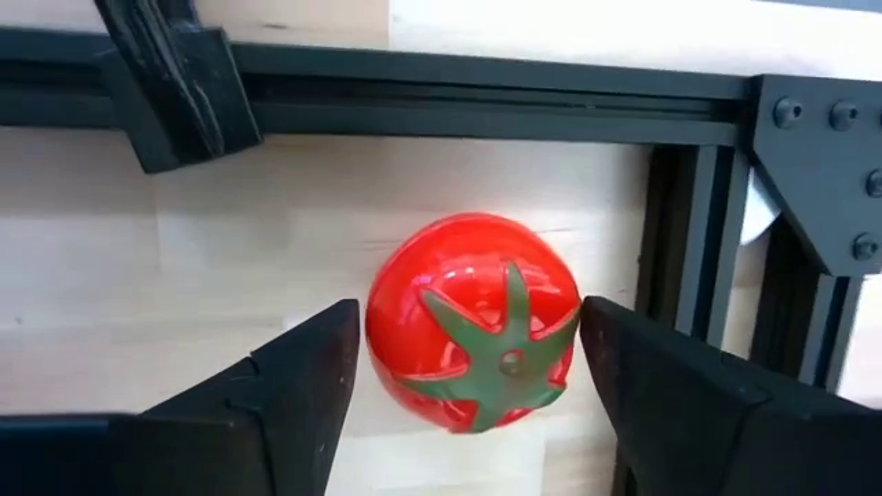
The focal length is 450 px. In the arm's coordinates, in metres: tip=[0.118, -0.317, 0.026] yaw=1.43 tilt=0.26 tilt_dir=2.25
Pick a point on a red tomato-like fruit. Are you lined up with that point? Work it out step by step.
Red tomato-like fruit: at (469, 331)
Where the gripper would land: (481, 322)
Error right in the picture ≈ -0.005 m
Error up in the picture ≈ 0.001 m
Picture right, in the arm's axes = (cos(yaw), sin(yaw)) = (cos(1.43), sin(1.43)) = (0.140, 0.990)
Picture up, in the arm's axes = (-sin(yaw), cos(yaw)) = (-0.990, 0.140)
Move = error right · picture right + error up · picture up = -0.005 · (0.140, 0.990) + 0.001 · (-0.990, 0.140) = (-0.002, -0.005) m
New position = tip + move = (0.118, -0.317) + (-0.002, -0.005) = (0.116, -0.322) m
Length of the move = √((-0.002)² + (-0.005)²) = 0.005 m
Lined up (within 0.02 m)? 0.005 < 0.02, so yes
